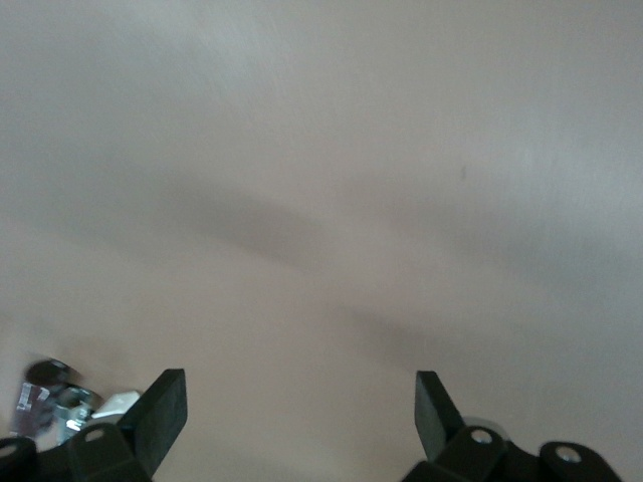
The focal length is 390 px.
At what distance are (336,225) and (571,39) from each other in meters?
0.170

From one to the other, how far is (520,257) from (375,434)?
174 millimetres

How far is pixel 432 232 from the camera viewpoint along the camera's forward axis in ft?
0.833

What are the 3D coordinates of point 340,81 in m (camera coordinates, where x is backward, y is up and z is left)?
(-0.234, 0.098, -0.009)

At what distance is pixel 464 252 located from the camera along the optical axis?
0.839 ft

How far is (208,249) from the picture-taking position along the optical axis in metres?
0.275

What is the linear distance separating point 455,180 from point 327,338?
14.2 centimetres

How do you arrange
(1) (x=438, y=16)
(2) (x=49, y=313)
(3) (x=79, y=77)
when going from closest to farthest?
1. (1) (x=438, y=16)
2. (3) (x=79, y=77)
3. (2) (x=49, y=313)

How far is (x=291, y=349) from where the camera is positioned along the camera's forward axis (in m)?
0.291

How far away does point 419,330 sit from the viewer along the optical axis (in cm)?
27.5

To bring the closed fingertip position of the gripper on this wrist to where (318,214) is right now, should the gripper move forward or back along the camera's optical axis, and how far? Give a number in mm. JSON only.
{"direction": "forward", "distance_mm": 95}

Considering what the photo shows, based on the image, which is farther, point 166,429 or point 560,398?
point 560,398

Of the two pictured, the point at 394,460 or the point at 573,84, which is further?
the point at 394,460

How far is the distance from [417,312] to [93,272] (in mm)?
241

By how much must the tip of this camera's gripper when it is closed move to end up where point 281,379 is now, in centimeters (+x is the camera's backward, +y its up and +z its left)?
(-13.5, -4.1, 2.3)

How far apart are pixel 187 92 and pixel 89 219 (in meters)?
0.118

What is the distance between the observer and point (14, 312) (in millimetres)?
310

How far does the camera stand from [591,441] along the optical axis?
11.27 inches

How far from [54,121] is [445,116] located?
0.256 meters

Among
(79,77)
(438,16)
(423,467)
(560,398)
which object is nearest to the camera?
(423,467)

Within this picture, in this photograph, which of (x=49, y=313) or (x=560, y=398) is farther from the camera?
(x=49, y=313)

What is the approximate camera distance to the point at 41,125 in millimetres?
262

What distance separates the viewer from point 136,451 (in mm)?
111

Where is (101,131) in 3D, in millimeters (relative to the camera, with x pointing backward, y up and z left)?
(-259, 77, 149)

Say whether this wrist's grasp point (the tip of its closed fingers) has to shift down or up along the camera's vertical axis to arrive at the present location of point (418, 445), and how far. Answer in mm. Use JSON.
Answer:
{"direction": "down", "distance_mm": 95}

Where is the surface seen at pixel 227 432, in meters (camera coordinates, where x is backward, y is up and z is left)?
(-0.321, -0.155, 0.080)

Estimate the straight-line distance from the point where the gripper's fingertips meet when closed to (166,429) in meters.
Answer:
0.054
